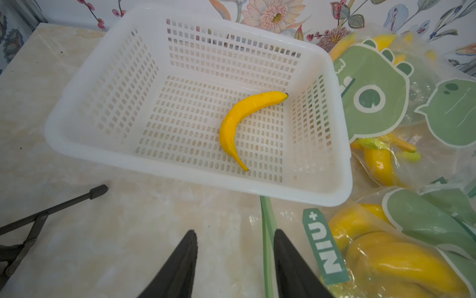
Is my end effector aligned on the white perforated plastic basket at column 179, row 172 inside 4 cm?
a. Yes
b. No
b
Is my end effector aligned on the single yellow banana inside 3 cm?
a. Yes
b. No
a
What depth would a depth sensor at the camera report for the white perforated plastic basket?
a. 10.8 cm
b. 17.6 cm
b
